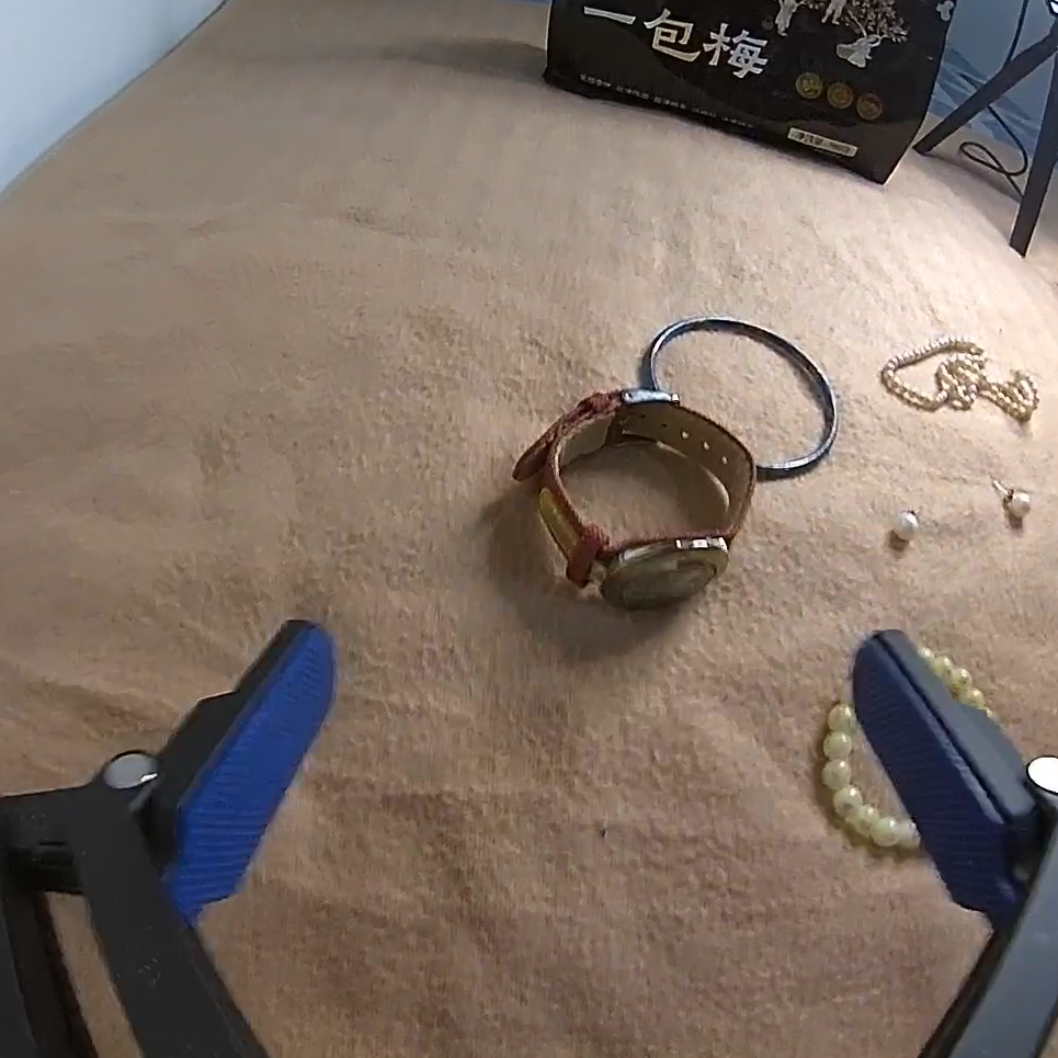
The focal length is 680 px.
If you pull the black snack bag at x=744, y=12 toward the centre of the photo, on which side of it are you, left or right? Answer: left
With a single light equally far from each, which of the watch or the black snack bag at x=744, y=12 would shade a bigger patch of the surface behind it? Answer: the black snack bag
Would the watch take up more room on the table than the black snack bag at x=744, y=12? Answer: no
